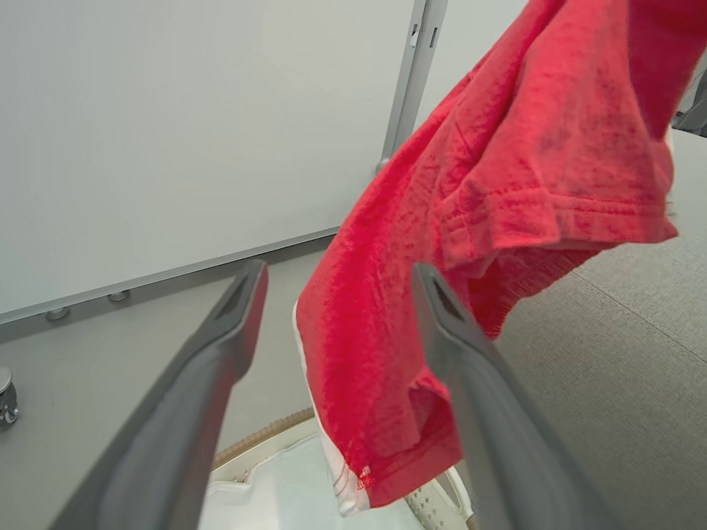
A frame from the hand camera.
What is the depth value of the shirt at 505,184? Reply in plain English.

I'd estimate 10.7 cm.

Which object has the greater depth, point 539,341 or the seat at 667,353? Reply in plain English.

Looks like point 539,341.

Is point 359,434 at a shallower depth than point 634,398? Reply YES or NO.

YES

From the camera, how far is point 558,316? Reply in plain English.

Roughly 40.3 cm.

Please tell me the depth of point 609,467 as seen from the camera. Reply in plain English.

It's 38.9 cm away.

